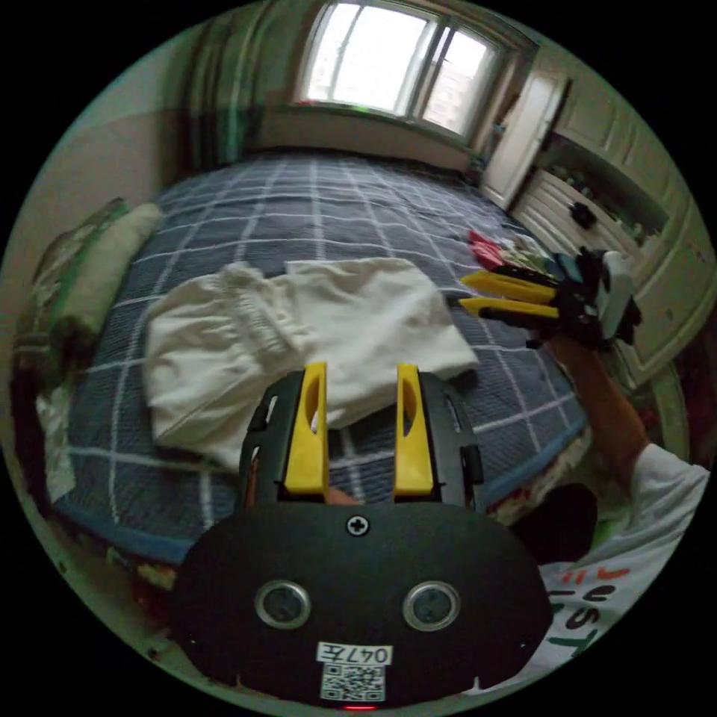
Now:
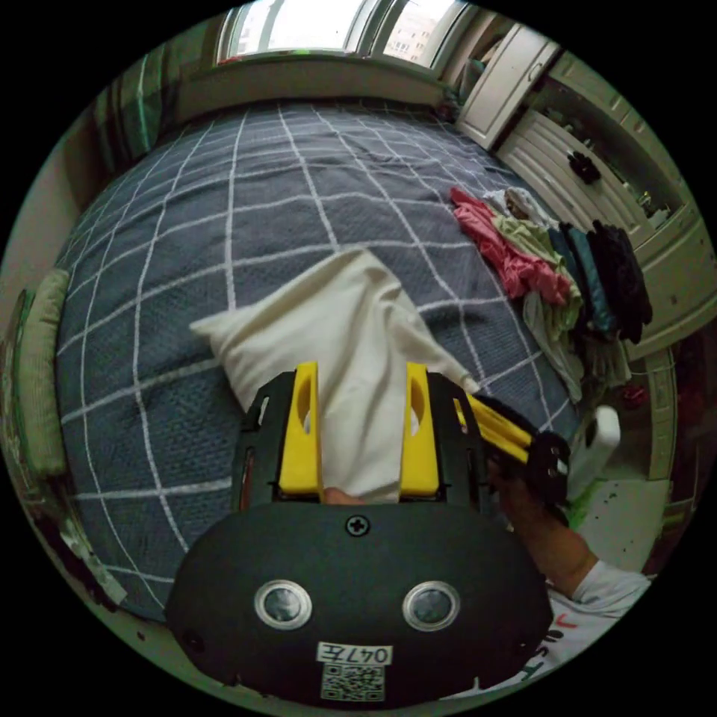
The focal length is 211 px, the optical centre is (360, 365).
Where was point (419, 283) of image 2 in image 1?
[443, 280]
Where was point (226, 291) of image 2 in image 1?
[315, 252]
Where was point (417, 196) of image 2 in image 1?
[444, 234]
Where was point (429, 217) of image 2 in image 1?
[452, 248]
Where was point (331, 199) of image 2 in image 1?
[384, 225]
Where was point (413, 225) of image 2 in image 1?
[440, 249]
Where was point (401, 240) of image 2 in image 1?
[431, 255]
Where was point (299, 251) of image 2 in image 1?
[365, 245]
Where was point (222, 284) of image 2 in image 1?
[312, 248]
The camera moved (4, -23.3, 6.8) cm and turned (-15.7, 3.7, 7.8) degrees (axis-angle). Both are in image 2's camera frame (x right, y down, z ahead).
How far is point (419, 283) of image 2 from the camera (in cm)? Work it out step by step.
In image 1: (443, 280)
Lens distortion: too large to triangulate
Depth: about 37.7 cm
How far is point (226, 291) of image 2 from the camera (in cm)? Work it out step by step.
In image 1: (315, 252)
Lens distortion: too large to triangulate
Depth: about 27.8 cm
